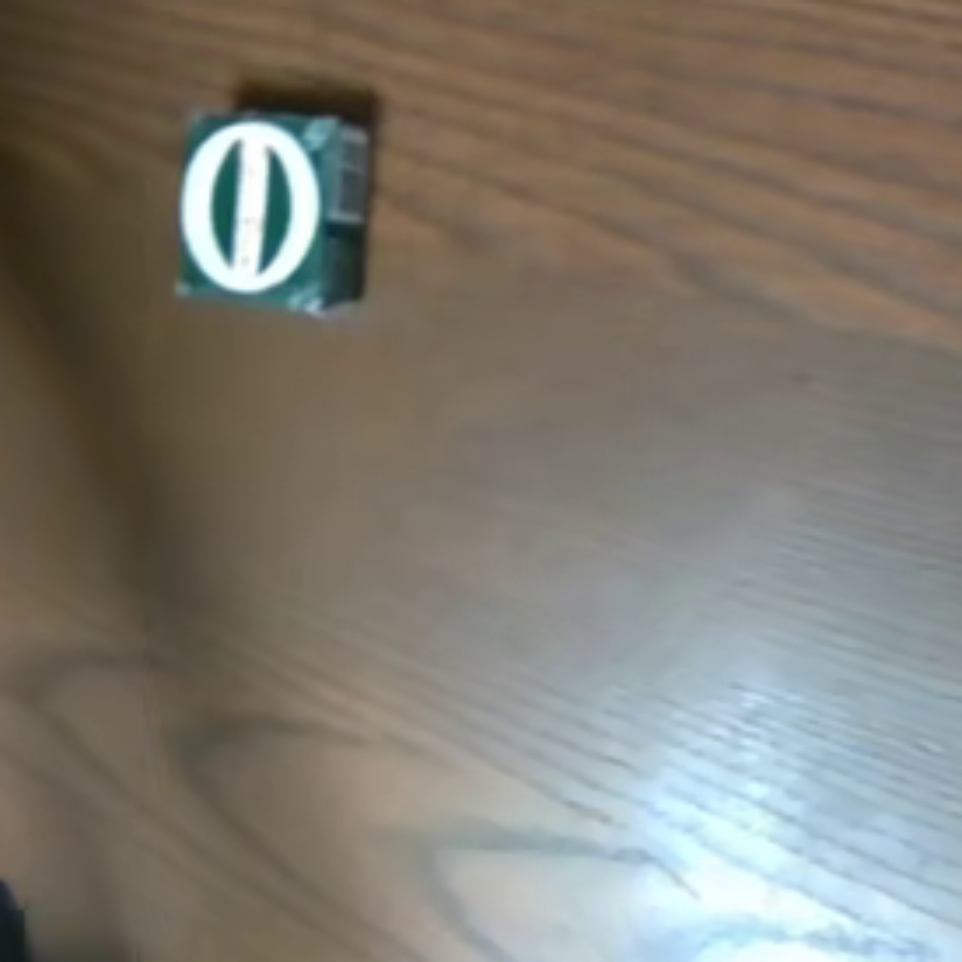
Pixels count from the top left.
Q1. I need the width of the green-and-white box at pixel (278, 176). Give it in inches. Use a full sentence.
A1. The green-and-white box at pixel (278, 176) is approximately 2.6 inches in width.

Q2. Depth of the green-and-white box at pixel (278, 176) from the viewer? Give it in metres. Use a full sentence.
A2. In camera coordinates, the green-and-white box at pixel (278, 176) has a depth of 0.380 metres.

